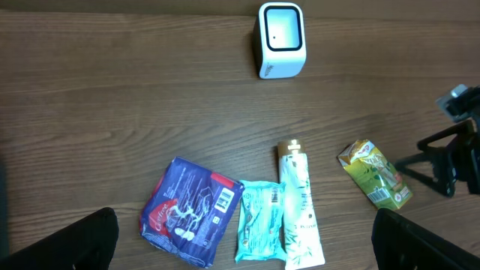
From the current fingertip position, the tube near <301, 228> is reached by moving 3.8 inches to the right, 9.2 inches down and 8.5 inches forward.
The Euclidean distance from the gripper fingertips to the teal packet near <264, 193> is 12.6 inches.
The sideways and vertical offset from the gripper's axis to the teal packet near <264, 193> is 1.5 inches to the right and 7.6 inches down.
